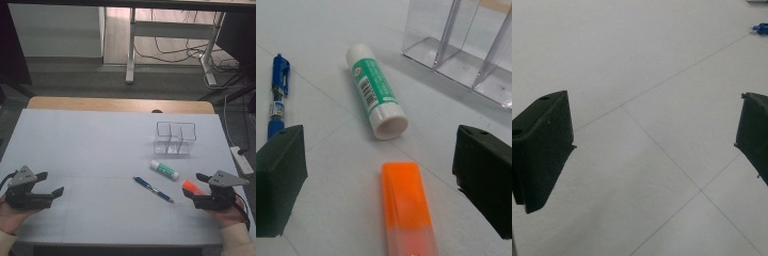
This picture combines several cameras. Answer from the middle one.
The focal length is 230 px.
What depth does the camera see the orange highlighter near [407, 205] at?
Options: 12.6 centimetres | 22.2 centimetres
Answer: 12.6 centimetres
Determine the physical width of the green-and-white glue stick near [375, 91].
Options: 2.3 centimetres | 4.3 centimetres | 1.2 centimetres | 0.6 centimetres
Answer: 2.3 centimetres
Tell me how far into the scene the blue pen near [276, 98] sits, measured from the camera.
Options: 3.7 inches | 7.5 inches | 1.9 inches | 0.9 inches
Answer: 7.5 inches
